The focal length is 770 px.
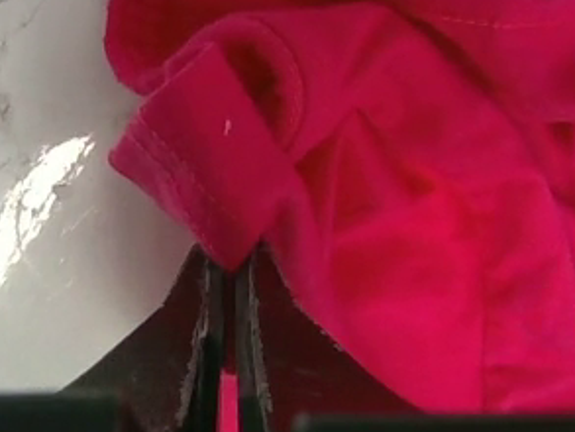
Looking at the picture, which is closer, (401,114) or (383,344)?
(401,114)

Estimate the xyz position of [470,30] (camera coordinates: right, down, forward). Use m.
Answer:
(0.035, -0.036, 0.150)

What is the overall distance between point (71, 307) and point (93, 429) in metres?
0.166

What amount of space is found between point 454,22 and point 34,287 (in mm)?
116

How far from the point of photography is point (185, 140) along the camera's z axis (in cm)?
13.4

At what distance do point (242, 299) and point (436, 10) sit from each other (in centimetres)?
7.4

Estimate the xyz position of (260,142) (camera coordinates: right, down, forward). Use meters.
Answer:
(-0.005, -0.014, 0.142)

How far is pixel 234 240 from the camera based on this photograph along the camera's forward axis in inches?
5.33

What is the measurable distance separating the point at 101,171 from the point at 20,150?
0.065 ft

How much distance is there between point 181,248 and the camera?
7.91 inches

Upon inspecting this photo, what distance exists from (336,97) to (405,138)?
28 millimetres

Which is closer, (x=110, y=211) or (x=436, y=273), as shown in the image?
(x=110, y=211)

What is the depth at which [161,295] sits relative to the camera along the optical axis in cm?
20.5

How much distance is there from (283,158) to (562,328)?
0.124 metres

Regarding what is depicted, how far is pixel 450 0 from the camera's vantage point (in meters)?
0.148

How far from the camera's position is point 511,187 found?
8.34 inches

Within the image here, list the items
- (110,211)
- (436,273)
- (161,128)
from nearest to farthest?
(161,128), (110,211), (436,273)

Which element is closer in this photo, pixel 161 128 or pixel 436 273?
pixel 161 128

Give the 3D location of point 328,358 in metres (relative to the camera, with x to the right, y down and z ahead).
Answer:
(0.005, 0.016, 0.090)

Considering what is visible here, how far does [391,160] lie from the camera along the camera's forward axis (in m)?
0.202

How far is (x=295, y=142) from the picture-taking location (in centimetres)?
17.4

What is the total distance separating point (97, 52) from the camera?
168 millimetres

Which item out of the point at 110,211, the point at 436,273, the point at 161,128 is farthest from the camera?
the point at 436,273
